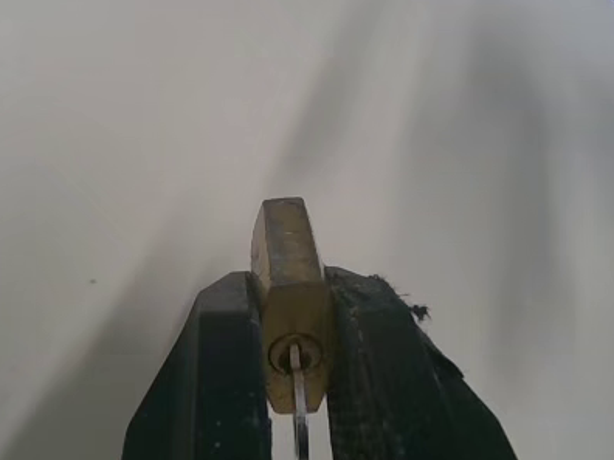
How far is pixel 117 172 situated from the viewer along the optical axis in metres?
0.151

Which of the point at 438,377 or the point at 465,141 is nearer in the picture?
the point at 438,377

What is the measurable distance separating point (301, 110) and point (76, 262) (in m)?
0.103

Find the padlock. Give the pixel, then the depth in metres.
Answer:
(292, 301), 0.087 metres

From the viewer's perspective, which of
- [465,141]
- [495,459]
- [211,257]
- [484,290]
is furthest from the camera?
[465,141]

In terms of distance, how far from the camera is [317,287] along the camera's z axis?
0.287ft

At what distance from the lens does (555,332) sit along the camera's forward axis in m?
0.215

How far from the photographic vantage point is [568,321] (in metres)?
0.222

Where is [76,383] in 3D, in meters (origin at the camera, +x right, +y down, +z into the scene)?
(-0.046, 0.031, 0.117)

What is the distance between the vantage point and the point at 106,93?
0.165 metres

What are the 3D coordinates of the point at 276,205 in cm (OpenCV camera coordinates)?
(-0.5, -0.4, 10.5)

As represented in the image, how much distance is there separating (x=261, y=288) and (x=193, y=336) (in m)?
0.017

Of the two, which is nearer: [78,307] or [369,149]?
[78,307]

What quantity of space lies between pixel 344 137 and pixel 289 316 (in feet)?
0.443

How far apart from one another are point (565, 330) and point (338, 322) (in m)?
0.158

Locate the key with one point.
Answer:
(300, 437)

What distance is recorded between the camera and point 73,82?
0.526 feet

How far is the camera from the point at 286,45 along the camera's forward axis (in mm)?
226

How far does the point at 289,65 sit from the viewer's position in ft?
0.721
